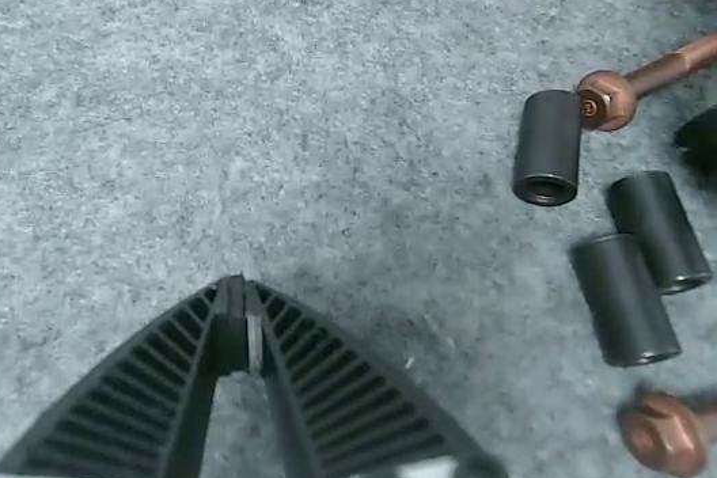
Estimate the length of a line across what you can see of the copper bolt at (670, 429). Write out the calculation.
Actual span ≈ 1.8 cm
Edges: (662, 472), (676, 399)
Span in pixels = √((676 − 662)² + (472 − 399)²) = 74 px
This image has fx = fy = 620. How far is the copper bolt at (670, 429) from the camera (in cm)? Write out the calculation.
Distance = focal length × actual span ÷ span in pixels = 620 × 1.8 ÷ 74 = 15.1 cm
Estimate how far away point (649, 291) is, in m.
0.168
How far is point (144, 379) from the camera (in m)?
0.099
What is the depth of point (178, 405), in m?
0.094
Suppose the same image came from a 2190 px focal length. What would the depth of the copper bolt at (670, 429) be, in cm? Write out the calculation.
Distance = focal length × actual span ÷ span in pixels = 2190 × 1.8 ÷ 74 = 53.3 cm
